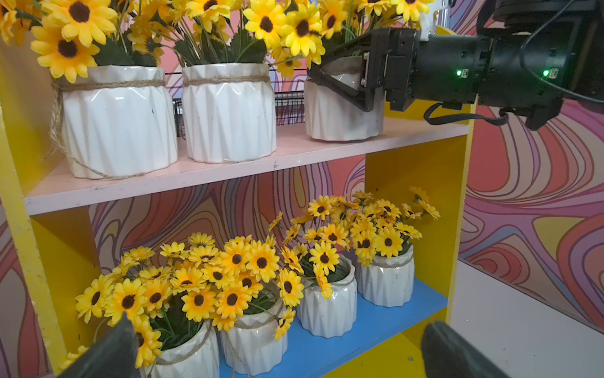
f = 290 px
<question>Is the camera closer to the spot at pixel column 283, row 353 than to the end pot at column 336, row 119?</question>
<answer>No</answer>
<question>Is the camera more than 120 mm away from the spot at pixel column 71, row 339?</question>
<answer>Yes</answer>
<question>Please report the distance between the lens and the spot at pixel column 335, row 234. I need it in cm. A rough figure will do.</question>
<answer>39 cm</answer>
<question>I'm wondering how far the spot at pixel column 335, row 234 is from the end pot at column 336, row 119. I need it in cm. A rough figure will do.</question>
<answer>15 cm</answer>
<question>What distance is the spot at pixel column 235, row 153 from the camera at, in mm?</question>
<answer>254 mm</answer>
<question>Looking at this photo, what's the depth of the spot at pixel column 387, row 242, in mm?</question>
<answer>436 mm</answer>
